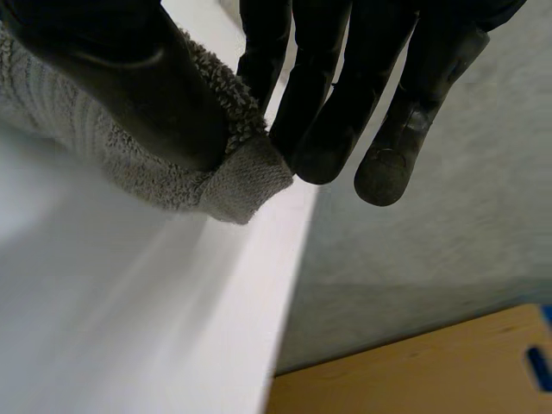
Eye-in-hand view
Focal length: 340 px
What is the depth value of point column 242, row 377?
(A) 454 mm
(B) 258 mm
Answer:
(B)
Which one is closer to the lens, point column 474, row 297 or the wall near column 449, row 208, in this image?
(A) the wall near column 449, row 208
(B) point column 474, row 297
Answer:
(A)
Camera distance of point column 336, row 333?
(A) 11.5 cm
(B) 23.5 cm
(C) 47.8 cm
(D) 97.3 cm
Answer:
(D)
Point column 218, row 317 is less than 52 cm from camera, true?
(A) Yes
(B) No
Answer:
(A)
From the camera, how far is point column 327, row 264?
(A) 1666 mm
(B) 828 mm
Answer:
(B)
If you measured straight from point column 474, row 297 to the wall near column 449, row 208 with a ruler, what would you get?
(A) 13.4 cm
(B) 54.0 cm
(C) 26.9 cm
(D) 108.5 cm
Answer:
(C)
